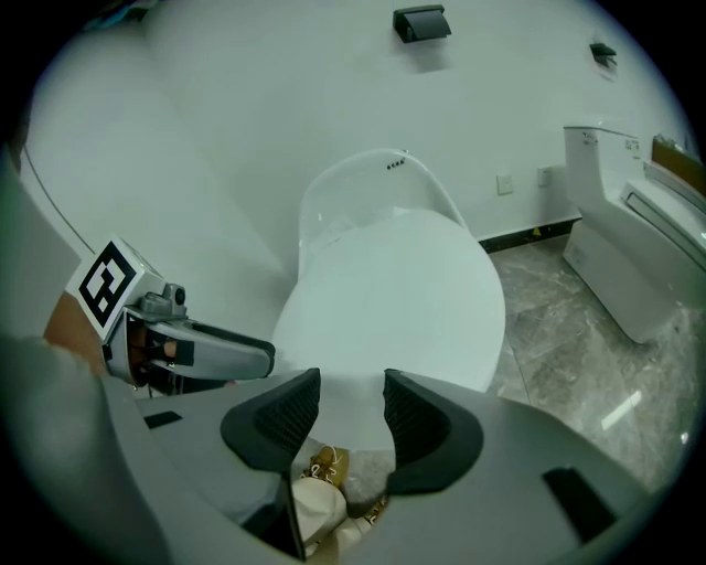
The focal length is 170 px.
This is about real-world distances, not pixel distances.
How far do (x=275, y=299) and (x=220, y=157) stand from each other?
856mm

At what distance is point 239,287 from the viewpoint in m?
0.763

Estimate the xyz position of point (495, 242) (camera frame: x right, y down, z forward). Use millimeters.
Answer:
(735, -215, 684)

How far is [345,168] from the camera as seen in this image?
0.388 meters

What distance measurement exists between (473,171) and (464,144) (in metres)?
0.118

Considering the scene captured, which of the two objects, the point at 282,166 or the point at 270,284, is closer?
the point at 282,166

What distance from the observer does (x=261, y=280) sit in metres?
0.886

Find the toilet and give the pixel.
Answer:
[388,290]

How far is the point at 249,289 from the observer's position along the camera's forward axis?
81.3 centimetres

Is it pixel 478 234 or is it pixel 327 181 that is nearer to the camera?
pixel 327 181

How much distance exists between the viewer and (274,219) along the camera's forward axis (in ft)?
2.675

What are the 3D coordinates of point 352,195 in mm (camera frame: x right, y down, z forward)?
(1, -240, 421)

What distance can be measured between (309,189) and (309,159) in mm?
322

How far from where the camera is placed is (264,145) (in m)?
0.564

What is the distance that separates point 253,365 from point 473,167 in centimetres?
88.6

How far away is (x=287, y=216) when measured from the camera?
80.0 centimetres

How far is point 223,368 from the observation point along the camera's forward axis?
0.105 m

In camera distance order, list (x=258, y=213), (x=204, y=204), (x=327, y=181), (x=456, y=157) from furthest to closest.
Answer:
(x=258, y=213)
(x=204, y=204)
(x=456, y=157)
(x=327, y=181)
